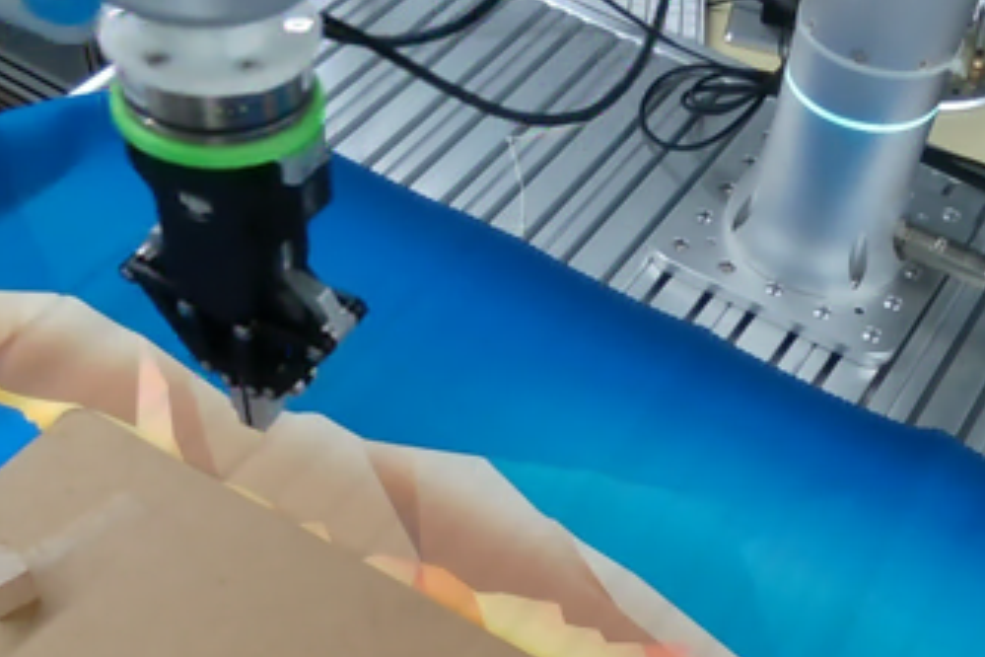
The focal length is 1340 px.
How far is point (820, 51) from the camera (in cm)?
99.3
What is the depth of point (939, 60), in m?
0.98
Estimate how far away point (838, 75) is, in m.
0.99
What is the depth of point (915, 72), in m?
0.98
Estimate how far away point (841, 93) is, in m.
1.00
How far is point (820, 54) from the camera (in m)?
0.99
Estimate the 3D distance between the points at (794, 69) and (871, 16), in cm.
10.0
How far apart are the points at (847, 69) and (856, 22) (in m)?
0.04
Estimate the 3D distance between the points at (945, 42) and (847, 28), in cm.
7.2
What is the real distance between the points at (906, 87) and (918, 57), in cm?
2.5
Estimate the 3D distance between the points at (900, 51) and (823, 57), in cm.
5.9
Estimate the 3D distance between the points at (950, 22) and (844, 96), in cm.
9.1
